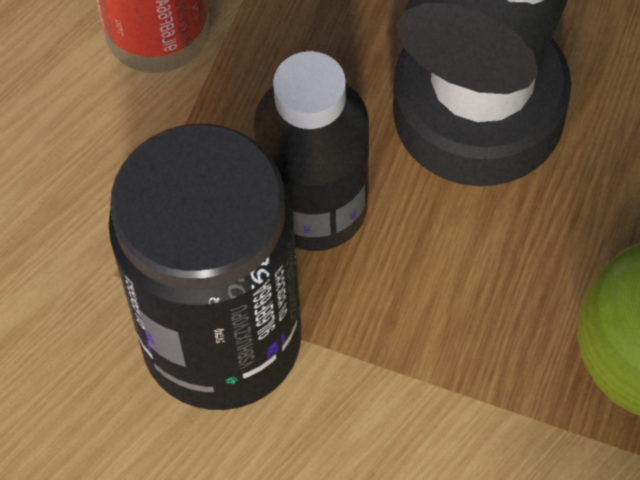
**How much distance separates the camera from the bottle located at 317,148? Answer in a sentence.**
Relative to the camera, the bottle located at 317,148 sits at a depth of 758 mm.

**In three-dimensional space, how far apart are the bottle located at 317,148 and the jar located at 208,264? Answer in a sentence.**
Measured point to point, the bottle located at 317,148 and the jar located at 208,264 are 104 mm apart.

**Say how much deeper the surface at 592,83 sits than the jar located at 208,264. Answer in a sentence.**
Relative to the jar located at 208,264, the surface at 592,83 is further back by 196 mm.

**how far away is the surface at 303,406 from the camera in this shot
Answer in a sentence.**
Seen from the camera, the surface at 303,406 lies at a depth of 801 mm.

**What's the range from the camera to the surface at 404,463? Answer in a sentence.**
The surface at 404,463 appears at a camera distance of 788 mm.

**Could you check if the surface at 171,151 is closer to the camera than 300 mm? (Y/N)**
N

